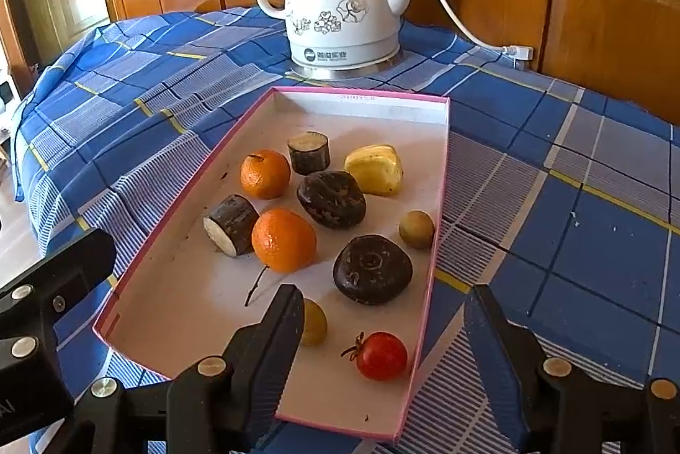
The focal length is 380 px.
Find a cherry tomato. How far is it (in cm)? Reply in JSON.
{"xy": [383, 354], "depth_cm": 17.9}
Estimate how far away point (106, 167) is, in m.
0.324
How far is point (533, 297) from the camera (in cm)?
23.4
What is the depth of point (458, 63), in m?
0.501
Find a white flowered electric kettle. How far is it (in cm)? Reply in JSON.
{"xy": [342, 5], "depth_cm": 40.8}
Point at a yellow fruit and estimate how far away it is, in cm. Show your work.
Location: (373, 168)
Endpoints: (345, 170), (402, 170)
Size in the image = 402 - 345 = 57 px
True size ≈ 4.6 cm
Depth = focal length * true size / size in the image = 380 * 4.6 / 57 = 30.7 cm
